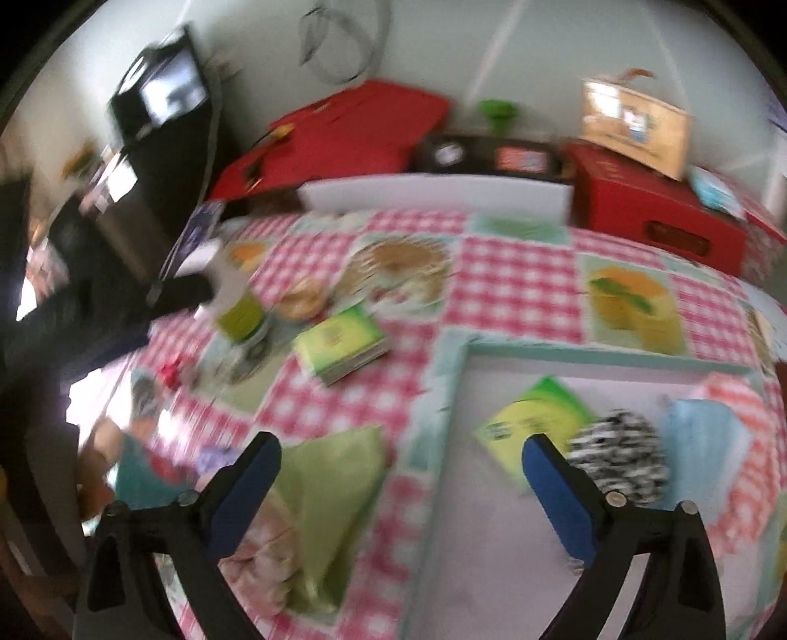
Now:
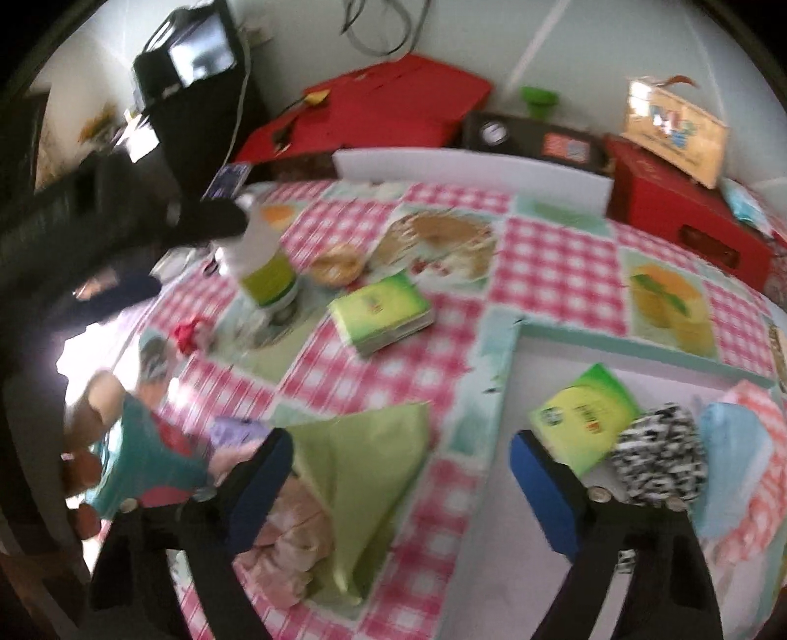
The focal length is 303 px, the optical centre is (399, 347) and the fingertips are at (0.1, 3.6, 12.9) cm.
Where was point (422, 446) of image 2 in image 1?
[379, 465]
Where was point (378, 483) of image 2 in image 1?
[340, 500]
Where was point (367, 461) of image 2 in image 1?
[329, 480]
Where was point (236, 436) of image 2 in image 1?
[219, 463]
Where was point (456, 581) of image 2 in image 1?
[419, 588]
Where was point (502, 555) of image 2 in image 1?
[459, 564]
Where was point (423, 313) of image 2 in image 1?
[378, 342]
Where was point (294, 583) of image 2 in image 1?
[274, 592]
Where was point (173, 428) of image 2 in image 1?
[164, 460]
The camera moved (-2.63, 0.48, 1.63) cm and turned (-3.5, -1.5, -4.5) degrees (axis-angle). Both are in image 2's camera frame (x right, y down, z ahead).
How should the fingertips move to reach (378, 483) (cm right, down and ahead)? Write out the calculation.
Same point in image 1: (340, 500)
Lens distortion: too large to triangulate
Depth ≈ 14.7 cm
Right of the camera ≈ -1.1 cm
Down from the camera ≈ 7.1 cm
From the fingertips = (right, down, depth) − fingertips = (-1.1, 7.1, 14.7) − (0.1, 3.6, 12.9) = (-1.2, 3.5, 1.8) cm
Between the fingers? no
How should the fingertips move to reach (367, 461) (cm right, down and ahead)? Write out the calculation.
Same point in image 1: (329, 480)
Lens distortion: too large to triangulate
Depth ≈ 15.3 cm
Right of the camera ≈ -1.7 cm
Down from the camera ≈ 6.1 cm
From the fingertips = (right, down, depth) − fingertips = (-1.7, 6.1, 15.3) − (0.1, 3.6, 12.9) = (-1.8, 2.5, 2.4) cm
Between the fingers? no
